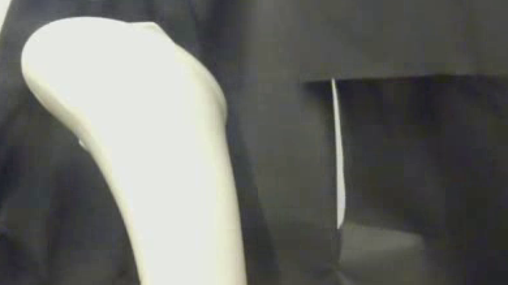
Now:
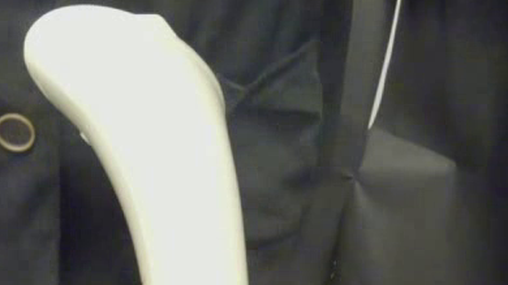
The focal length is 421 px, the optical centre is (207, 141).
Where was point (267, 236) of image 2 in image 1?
out of view
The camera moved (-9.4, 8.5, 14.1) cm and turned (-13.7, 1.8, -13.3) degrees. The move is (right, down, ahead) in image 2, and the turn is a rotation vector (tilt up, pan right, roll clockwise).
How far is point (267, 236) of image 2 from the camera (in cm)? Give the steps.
In image 1: out of view, so can't triangulate
Depth ≈ 26.6 cm
